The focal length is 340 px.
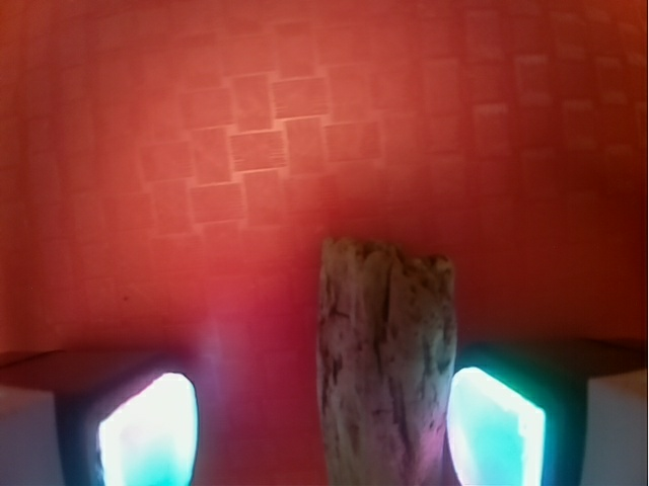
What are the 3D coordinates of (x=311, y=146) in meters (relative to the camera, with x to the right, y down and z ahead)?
(0.001, -0.025, 0.084)

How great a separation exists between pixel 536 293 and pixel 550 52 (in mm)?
62

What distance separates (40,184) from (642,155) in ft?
0.541

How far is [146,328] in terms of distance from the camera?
0.299 feet

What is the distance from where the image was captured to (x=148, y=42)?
0.269ft

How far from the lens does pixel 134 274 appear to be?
9.0 centimetres

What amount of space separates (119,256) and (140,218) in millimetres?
12

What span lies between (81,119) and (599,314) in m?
0.150

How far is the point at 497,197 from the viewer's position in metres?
0.083

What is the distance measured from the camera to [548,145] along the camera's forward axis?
0.081 m

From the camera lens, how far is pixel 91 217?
88 millimetres

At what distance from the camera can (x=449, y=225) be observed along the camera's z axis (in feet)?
0.277

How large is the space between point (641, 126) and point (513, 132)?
0.038 meters

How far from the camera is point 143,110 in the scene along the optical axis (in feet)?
0.276

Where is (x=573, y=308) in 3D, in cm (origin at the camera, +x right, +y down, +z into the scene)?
(7.2, 1.6, 8.5)

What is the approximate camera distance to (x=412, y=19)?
0.079 meters

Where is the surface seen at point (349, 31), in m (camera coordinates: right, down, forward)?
(0.010, -0.053, 0.080)

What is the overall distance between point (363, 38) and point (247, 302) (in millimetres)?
73
